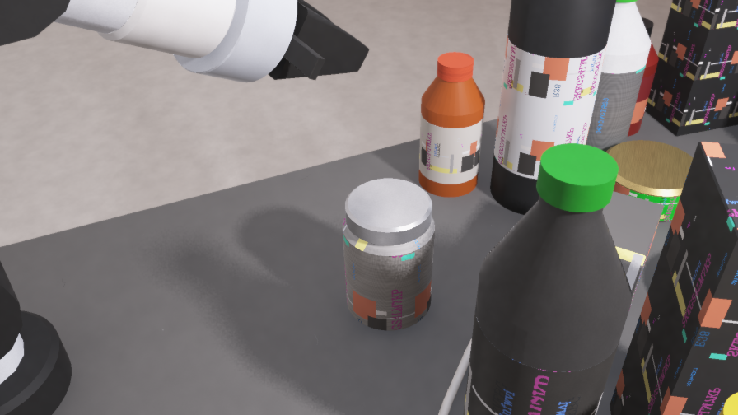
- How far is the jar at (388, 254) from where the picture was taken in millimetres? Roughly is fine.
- Roughly 428mm
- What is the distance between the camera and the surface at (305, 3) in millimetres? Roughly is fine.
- Roughly 456mm
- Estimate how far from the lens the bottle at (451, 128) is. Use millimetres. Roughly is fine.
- Roughly 560mm
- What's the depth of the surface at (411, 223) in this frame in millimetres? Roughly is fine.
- Roughly 422mm
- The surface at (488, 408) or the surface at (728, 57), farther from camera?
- The surface at (728, 57)
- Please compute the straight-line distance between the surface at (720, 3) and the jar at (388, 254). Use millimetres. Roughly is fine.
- Roughly 404mm
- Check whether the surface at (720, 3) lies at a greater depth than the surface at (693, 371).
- Yep
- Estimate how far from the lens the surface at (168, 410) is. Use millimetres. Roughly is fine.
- Roughly 431mm
